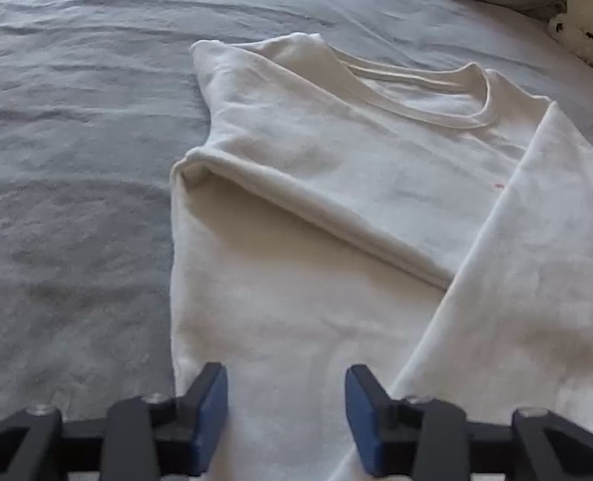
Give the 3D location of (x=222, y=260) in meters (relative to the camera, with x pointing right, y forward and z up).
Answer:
(-0.028, 0.201, -0.008)

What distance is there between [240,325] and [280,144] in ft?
0.339

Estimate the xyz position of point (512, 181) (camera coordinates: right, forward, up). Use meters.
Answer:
(0.134, 0.306, 0.037)

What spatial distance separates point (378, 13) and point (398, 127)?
24.4 cm

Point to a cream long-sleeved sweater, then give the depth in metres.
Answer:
(362, 179), 0.258 metres

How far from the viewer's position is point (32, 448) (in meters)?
0.074

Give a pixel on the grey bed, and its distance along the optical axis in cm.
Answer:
[9, 38], 30.3 cm

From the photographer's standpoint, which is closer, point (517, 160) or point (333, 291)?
point (333, 291)

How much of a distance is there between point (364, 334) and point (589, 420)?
0.100 metres

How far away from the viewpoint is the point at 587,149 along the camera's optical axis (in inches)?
14.54

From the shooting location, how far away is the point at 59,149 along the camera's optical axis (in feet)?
0.763

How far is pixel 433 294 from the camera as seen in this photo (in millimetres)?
218

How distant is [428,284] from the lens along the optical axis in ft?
0.722

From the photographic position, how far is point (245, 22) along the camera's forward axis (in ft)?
1.296

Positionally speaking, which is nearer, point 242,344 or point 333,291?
point 242,344

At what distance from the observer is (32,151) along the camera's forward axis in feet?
0.741

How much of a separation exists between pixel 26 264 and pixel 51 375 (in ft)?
0.164

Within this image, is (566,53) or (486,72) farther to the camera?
(566,53)

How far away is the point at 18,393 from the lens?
0.145 meters
